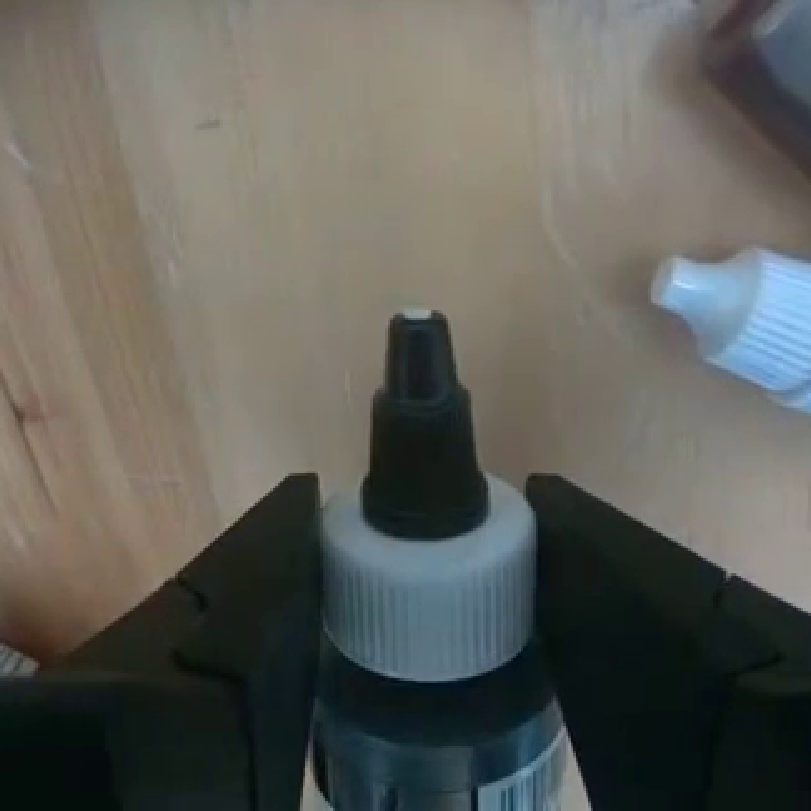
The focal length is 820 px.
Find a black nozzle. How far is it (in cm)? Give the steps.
Position in the image: (424, 494)
Edges: (425, 311), (425, 539)
Size in pixels = 539 - 311 = 228 px
Physical size: about 2.5 cm
Distance from the camera = focal length * physical size / size in pixels = 820 * 2.5 / 228 = 9.0 cm
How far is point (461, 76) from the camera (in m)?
0.098
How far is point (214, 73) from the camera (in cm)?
10.0
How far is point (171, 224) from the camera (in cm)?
10.7
